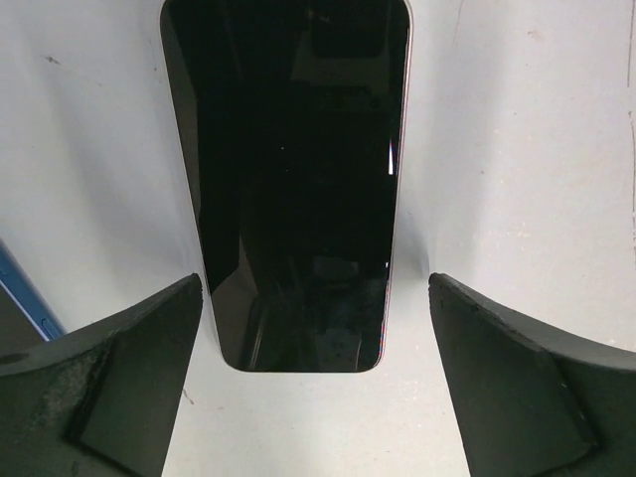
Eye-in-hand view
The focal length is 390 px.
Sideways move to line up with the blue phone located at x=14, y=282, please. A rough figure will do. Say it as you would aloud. left by one hundred twenty millimetres
